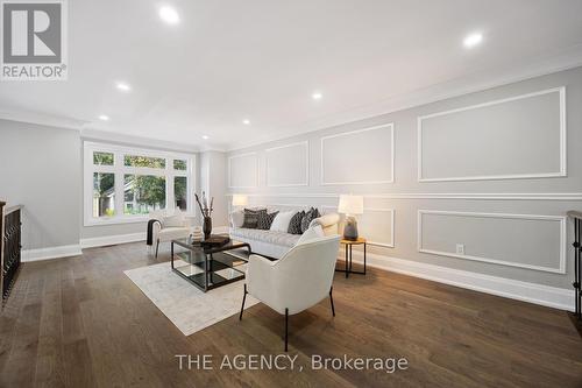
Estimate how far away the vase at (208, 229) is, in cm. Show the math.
Opposite edges: (207, 216), (207, 239)
Real size ≈ 33.6 cm
Size in the image = 239 − 216 = 23 px
Focal length ≈ 220 px
Depth = focal length × real size / size in the image = 220 × 33.6 / 23 = 321.4 cm
